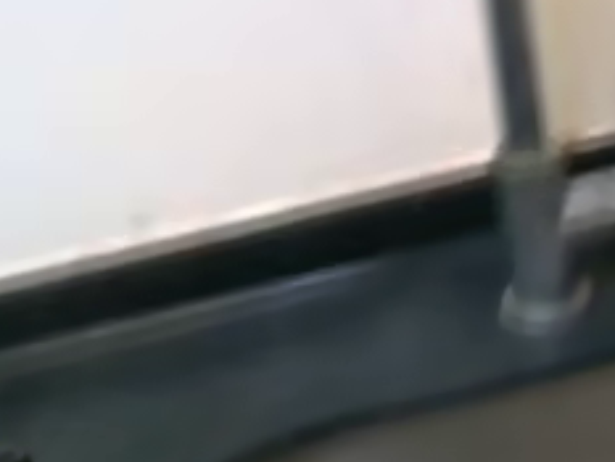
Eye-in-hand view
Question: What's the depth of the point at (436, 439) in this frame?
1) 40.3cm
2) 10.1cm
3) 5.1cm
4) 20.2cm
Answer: 1) 40.3cm

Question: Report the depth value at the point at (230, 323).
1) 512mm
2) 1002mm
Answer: 1) 512mm

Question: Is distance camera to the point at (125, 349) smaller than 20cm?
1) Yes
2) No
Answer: 2) No

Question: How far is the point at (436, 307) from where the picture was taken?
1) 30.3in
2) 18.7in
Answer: 2) 18.7in

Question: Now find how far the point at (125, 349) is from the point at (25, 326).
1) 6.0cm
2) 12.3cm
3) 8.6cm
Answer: 3) 8.6cm

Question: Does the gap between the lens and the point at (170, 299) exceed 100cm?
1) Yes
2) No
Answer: 2) No

